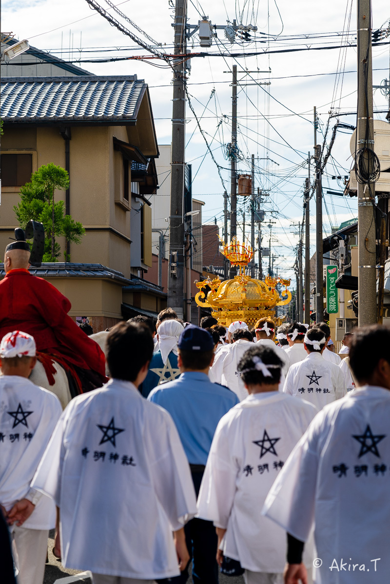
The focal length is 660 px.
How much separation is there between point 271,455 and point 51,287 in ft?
11.0

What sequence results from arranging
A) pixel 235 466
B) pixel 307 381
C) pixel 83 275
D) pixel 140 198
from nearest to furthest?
pixel 235 466
pixel 307 381
pixel 83 275
pixel 140 198

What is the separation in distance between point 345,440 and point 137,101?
17.8 metres

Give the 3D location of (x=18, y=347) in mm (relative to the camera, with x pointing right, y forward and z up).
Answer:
(-1118, 4203, -350)

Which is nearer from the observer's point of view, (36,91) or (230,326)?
(230,326)

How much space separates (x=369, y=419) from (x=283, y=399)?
85cm

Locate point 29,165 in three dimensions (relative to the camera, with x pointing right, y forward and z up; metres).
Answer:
(-4.90, 19.62, 3.74)

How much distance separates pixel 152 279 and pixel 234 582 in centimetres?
3506

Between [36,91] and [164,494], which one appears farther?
[36,91]

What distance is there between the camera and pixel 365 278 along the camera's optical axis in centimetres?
962

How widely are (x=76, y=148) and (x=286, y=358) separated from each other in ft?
40.3

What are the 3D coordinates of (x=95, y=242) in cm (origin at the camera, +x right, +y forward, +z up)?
(-292, 1955, 147)

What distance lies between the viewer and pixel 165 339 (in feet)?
22.7

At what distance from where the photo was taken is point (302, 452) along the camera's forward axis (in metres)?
3.08

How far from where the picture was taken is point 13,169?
19.6 meters

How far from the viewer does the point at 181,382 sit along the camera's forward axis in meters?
4.30

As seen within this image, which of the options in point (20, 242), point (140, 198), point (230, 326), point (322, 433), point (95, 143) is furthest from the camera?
point (140, 198)

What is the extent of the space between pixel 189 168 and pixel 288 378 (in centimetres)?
2919

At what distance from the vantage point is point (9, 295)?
621cm

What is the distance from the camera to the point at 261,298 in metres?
16.5

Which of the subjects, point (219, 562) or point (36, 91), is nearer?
point (219, 562)

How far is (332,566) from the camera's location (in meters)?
2.98

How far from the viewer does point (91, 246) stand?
1958 centimetres
